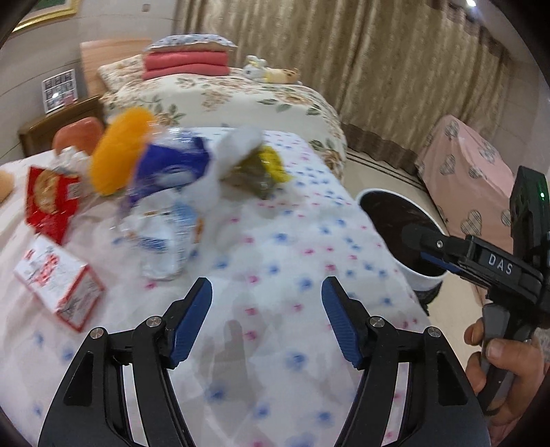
Point column 207, row 225 is how far from the camera? I need it in centimeters. No need to be exact. Digits only.
19
Depth of point column 437, row 254 from the viewer? I need it in centimeters. No need to be exact. Digits only.
12
How far is point column 152, row 70 from me, looking through this camera? I need it in centimeters. No need to be exact. Digits only.
93
Is the camera closer to point column 364, row 119 than to point column 254, row 352? True or false?
false
Work out how far point column 231, row 60 is from the camera's viewpoint. I need it in centimeters. No need to be exact. Digits only.
157
